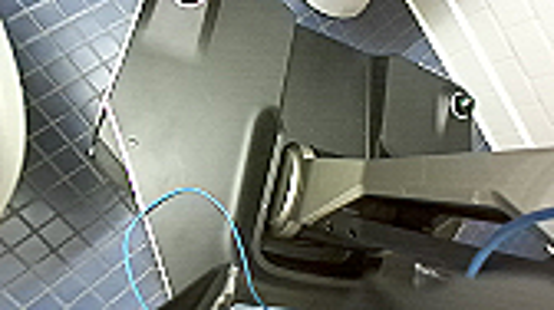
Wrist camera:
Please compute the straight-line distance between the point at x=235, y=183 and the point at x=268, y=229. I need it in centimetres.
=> 7.7 centimeters
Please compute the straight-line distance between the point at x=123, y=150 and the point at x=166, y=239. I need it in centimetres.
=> 12.5 centimeters
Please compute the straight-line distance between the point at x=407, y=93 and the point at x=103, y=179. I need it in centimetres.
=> 64.3 centimeters
